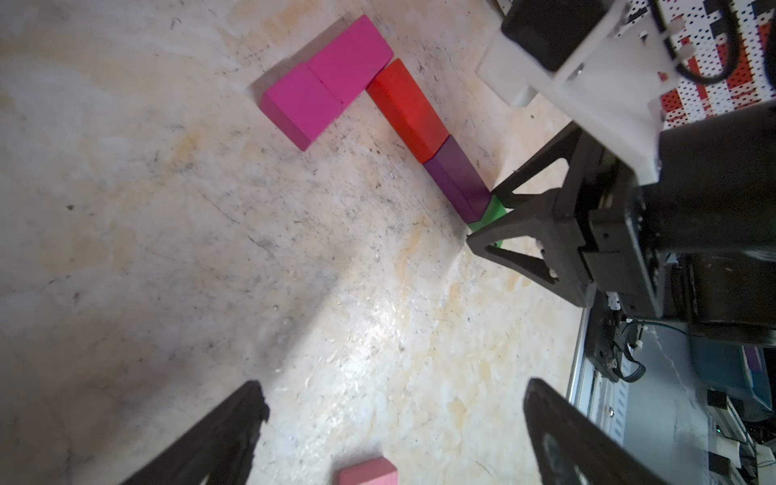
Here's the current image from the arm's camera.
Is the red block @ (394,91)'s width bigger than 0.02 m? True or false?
True

